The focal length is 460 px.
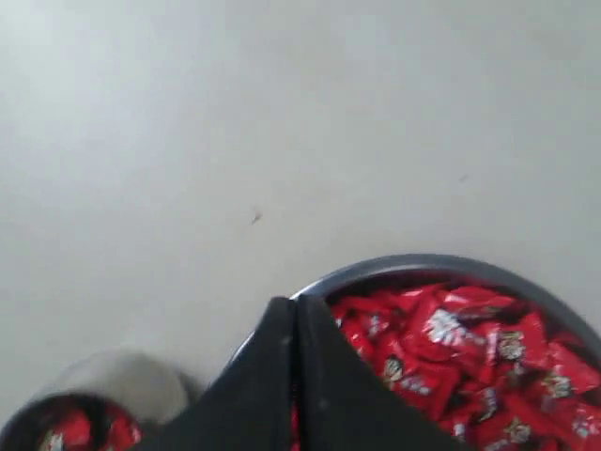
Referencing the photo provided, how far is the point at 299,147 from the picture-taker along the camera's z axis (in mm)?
278

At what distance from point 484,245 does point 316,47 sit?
0.156m

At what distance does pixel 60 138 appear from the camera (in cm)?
27.3

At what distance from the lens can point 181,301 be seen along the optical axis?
26.7 centimetres

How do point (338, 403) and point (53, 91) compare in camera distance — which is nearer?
point (338, 403)

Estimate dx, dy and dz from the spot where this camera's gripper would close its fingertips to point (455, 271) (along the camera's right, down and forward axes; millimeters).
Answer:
(81, 2, 118)

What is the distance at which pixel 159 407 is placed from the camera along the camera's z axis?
0.204 metres

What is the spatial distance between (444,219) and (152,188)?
174mm

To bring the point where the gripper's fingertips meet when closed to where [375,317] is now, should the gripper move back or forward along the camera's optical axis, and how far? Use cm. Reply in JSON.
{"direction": "forward", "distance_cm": 12.5}

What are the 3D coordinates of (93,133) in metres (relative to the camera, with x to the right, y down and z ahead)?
(-0.121, -0.042, 0.274)

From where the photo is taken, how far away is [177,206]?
272 mm

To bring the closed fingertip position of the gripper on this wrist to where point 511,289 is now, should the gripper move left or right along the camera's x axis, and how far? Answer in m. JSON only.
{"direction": "right", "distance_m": 0.109}

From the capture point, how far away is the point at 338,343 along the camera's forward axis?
0.091 m

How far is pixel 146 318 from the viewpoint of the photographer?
26.5 cm

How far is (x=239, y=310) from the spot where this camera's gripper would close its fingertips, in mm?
154

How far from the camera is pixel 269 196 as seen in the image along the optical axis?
0.901 feet

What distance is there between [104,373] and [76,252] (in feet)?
0.279

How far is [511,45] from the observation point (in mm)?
287

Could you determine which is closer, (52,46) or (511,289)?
(511,289)

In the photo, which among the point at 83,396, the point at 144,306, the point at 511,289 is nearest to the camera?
the point at 83,396

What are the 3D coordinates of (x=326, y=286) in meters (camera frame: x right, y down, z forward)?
(0.014, 0.041, 0.234)

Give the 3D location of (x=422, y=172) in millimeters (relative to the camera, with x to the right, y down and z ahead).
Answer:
(74, -20, 279)

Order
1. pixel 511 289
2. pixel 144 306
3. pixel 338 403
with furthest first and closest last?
pixel 144 306 → pixel 511 289 → pixel 338 403

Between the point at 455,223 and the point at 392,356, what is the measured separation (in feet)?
0.297

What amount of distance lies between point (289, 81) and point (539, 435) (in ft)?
0.794

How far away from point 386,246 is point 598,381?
123 mm
